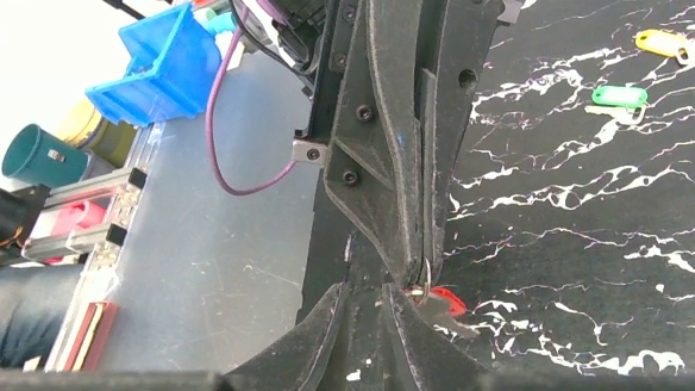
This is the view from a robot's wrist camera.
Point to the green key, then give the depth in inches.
column 615, row 95, 17.7 inches
